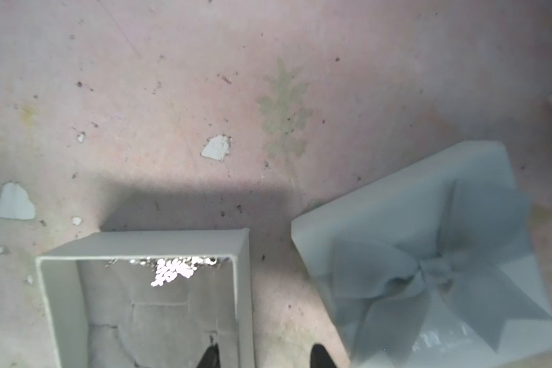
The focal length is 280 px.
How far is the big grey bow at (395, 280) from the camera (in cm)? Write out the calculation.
Real size ≈ 6.1 cm
Edge pixels: (332, 293), (514, 258)
Apparent size = sqrt((514 - 332)^2 + (293 - 258)^2) = 185 px
Depth = focal length * real size / apparent size = 280 * 6.1 / 185 = 9.2 cm
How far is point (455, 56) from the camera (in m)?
0.104
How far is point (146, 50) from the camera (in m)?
0.114
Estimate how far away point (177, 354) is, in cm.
12.7
